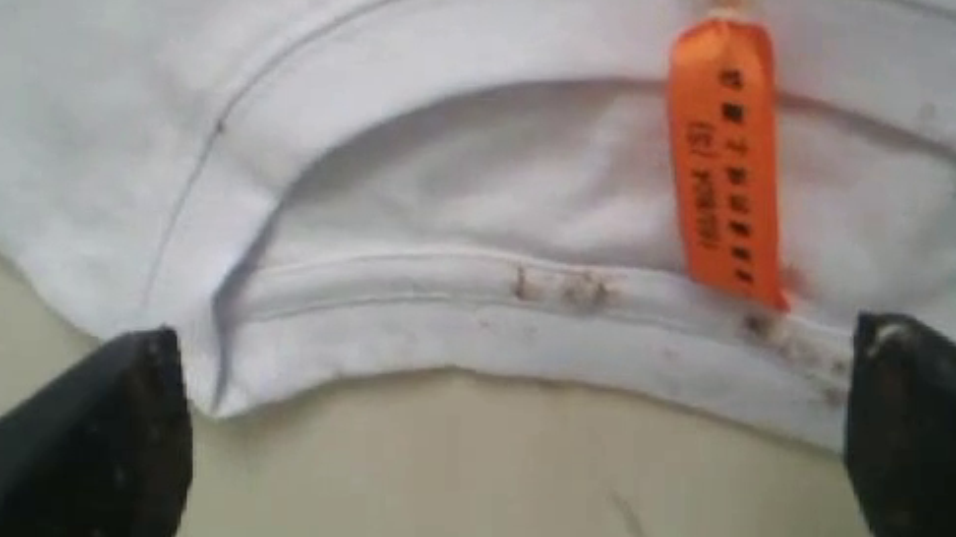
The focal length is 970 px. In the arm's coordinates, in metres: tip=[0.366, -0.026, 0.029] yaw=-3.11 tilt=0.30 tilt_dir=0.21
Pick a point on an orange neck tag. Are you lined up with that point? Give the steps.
Orange neck tag: at (728, 164)
Spot straight below the gripper: (589, 232)
Gap right in the picture ≈ 0.021 m
Gap up in the picture ≈ 0.021 m
Picture right, in the arm's axes = (cos(yaw), sin(yaw)) = (cos(-3.11), sin(-3.11)) = (-1.000, -0.032)
Picture up, in the arm's axes = (-sin(yaw), cos(yaw)) = (0.032, -1.000)
Move = gap right × picture right + gap up × picture up = 0.021 × (-1.000, -0.032) + 0.021 × (0.032, -1.000) = (-0.020, -0.022) m
Target = tip + move = (0.366, -0.026) + (-0.020, -0.022) = (0.346, -0.048) m
Distance to move = √((-0.020)² + (-0.022)²) = 0.030 m
Lined up (within 0.02 m)? 0.030 ≥ 0.02, so no
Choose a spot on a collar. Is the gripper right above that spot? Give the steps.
Collar: at (471, 296)
Spot straight below the gripper: (589, 232)
Gap right in the picture ≈ -0.021 m
Gap up in the picture ≈ -0.016 m
Picture right, in the arm's axes = (cos(yaw), sin(yaw)) = (cos(-3.11), sin(-3.11)) = (-1.000, -0.032)
Picture up, in the arm's axes = (-sin(yaw), cos(yaw)) = (0.032, -1.000)
Move = gap right × picture right + gap up × picture up = -0.021 × (-1.000, -0.032) + (-0.016) × (0.032, -1.000) = (0.020, 0.017) m
Target = tip + move = (0.366, -0.026) + (0.020, 0.017) = (0.386, -0.009) m
Distance to move = √(0.020² + 0.017²) = 0.026 m
Lined up (within 0.02 m)? 0.026 ≥ 0.02, so no
